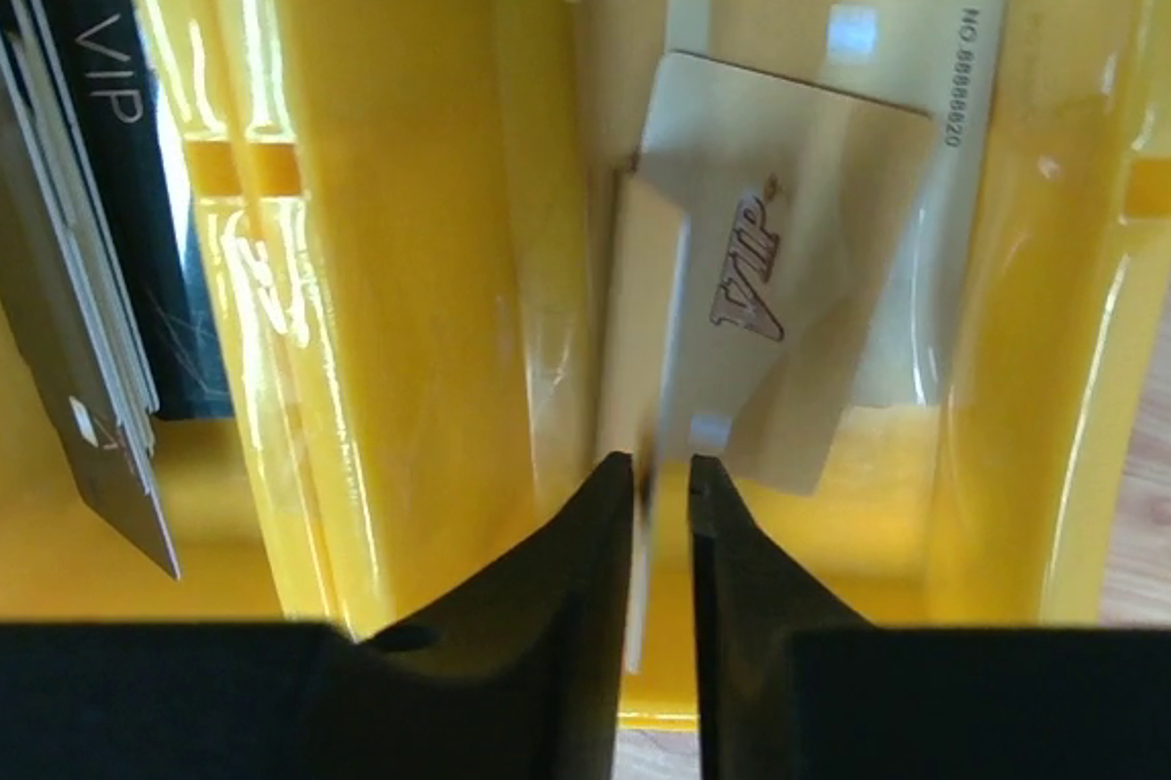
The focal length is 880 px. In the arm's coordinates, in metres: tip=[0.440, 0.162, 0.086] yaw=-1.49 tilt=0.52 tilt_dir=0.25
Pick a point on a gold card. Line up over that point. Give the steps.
Gold card: pixel (644, 327)
Spot straight below the gripper: (686, 397)
Gap right in the picture ≈ -0.007 m
Gap up in the picture ≈ 0.017 m
Picture right, in the arm's axes = (cos(yaw), sin(yaw)) = (cos(-1.49), sin(-1.49)) = (0.081, -0.997)
Picture up, in the arm's axes = (-sin(yaw), cos(yaw)) = (0.997, 0.081)
Move = gap right × picture right + gap up × picture up = -0.007 × (0.081, -0.997) + 0.017 × (0.997, 0.081) = (0.016, 0.008) m
New position = tip + move = (0.440, 0.162) + (0.016, 0.008) = (0.456, 0.170) m
Length of the move = √(0.016² + 0.008²) = 0.018 m
Lined up before moving (within 0.02 m)? 0.018 < 0.02, so yes
